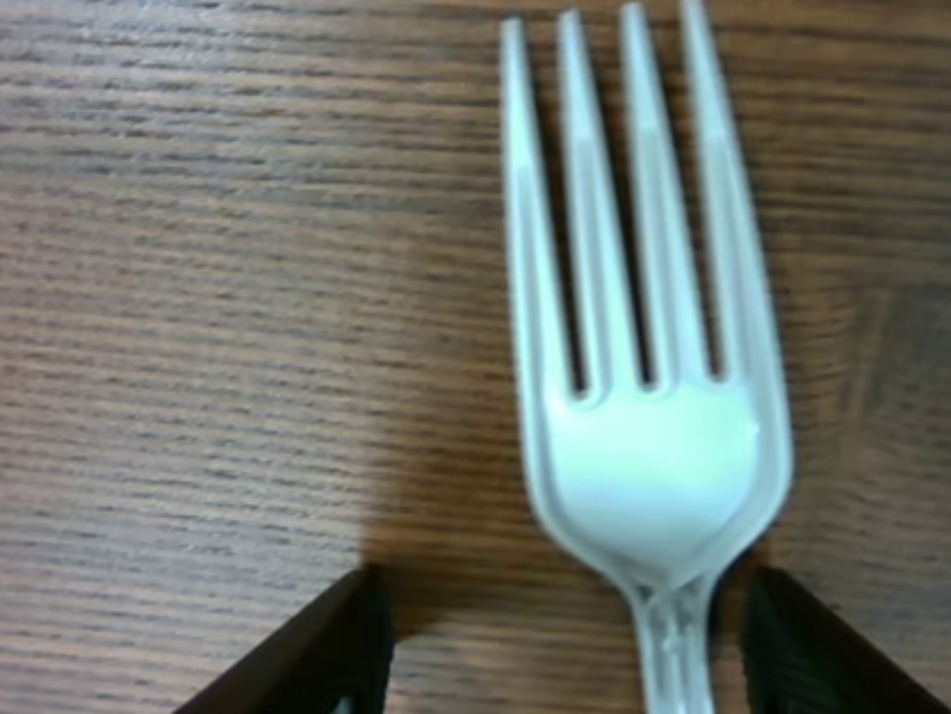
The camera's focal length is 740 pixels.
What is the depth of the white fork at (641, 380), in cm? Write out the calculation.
Real size ≈ 3.0 cm
Edges: (522, 396), (779, 362)
Size in pixels = √((779 − 522)² + (396 − 362)²) = 259 px
Distance = focal length × real size / size in pixels = 740 × 3.0 / 259 = 8.6 cm
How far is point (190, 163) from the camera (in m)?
0.081
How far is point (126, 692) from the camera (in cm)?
10.3
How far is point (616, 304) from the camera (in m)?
0.082
